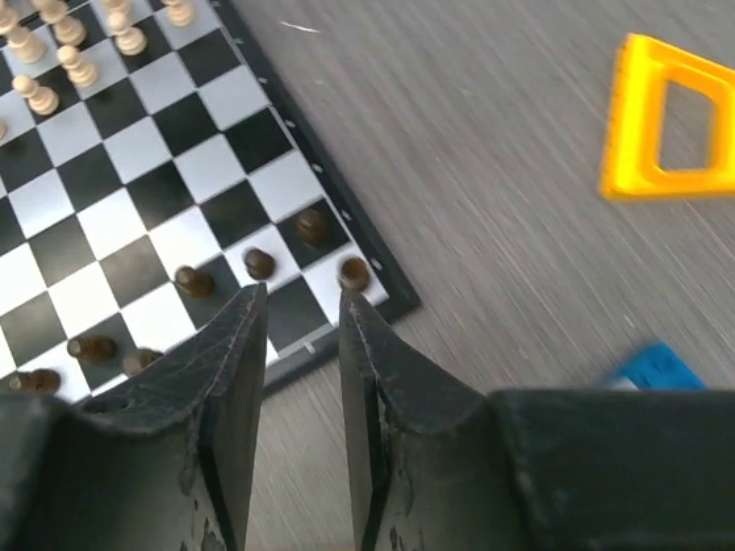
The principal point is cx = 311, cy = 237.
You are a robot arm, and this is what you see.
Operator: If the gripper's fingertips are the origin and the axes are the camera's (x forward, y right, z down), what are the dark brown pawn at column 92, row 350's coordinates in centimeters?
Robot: (13.8, -10.7, 4.0)
